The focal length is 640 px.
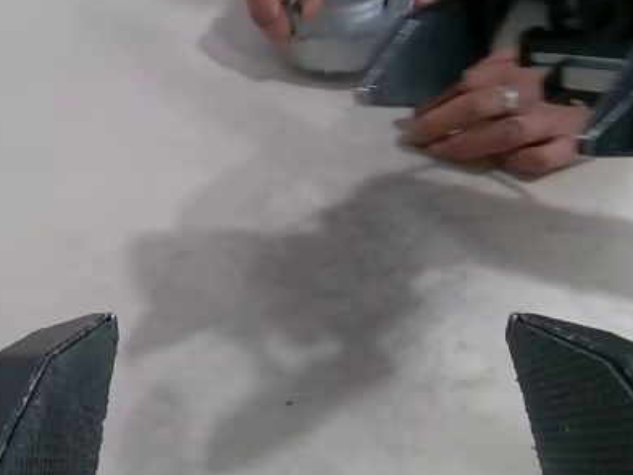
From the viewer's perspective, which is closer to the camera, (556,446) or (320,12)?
(556,446)

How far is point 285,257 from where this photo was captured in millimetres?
333

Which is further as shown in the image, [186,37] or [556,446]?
[186,37]

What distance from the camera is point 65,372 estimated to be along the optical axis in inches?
3.11

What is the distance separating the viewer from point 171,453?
0.788 ft

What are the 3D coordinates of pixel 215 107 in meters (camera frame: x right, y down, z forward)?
(-0.070, -0.089, 0.439)

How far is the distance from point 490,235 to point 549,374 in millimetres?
276

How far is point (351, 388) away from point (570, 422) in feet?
0.627

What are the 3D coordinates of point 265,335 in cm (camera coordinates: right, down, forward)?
(-2.4, 4.5, 29.1)

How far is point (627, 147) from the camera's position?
157mm

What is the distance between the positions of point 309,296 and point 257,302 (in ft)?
0.085

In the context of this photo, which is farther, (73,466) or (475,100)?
(475,100)

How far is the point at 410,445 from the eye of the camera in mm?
255

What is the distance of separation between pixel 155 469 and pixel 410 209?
0.209m

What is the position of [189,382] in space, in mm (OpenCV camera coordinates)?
(-54, 62, 266)

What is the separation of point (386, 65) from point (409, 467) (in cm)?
15.1

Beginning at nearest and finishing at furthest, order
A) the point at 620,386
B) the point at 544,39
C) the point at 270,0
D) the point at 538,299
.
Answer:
the point at 620,386
the point at 544,39
the point at 538,299
the point at 270,0

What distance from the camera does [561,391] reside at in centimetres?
9.1

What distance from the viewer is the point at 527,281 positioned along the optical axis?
33.8 cm

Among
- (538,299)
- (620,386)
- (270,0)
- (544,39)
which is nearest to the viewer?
(620,386)

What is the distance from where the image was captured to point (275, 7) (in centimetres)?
43.9

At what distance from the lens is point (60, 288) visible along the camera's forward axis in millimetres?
300

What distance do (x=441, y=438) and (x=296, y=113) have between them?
0.253 metres
